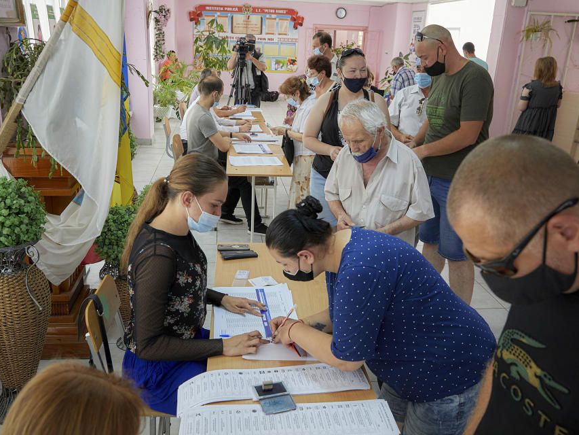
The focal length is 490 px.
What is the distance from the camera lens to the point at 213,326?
1.95 metres

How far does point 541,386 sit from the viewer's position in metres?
0.99

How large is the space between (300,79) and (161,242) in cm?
365

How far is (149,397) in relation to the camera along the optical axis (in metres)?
1.86

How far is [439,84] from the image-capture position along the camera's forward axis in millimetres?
3098

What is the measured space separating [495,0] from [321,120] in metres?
6.64

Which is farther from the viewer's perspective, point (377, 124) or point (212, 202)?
point (377, 124)

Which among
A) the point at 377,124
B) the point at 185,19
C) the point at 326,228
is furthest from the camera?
the point at 185,19

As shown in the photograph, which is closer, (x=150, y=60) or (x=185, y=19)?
(x=150, y=60)

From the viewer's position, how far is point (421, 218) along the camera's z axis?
2513 mm

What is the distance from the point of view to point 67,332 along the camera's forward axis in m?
3.05

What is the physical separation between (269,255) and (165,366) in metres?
0.85

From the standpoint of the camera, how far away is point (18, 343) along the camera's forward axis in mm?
2515

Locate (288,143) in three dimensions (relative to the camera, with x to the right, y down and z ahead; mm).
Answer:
(-13, -717, 4707)

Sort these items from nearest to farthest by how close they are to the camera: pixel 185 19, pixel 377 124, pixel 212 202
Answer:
pixel 212 202 < pixel 377 124 < pixel 185 19

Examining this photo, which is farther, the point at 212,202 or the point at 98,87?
the point at 98,87

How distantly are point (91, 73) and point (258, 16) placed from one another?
1435cm

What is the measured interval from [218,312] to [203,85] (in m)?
3.01

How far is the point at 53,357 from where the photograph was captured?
3016mm

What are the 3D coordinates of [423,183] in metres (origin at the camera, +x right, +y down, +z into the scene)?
(0.69, -0.17, 2.51)

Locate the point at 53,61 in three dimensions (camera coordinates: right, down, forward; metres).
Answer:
(-1.25, -0.83, 2.59)

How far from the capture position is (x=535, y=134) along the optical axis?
23.0 ft

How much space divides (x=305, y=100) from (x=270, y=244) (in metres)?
3.49
